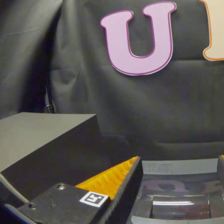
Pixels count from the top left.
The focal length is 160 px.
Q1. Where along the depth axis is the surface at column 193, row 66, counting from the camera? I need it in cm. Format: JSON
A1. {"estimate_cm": 44}

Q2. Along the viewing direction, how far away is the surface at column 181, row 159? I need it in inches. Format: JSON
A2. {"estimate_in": 24}

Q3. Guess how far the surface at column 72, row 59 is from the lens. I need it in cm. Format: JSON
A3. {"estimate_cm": 68}

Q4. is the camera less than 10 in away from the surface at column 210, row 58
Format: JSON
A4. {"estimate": false}

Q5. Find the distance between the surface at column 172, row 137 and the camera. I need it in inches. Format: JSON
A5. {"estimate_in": 23}

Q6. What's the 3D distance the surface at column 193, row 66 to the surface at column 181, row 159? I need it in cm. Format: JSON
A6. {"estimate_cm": 45}

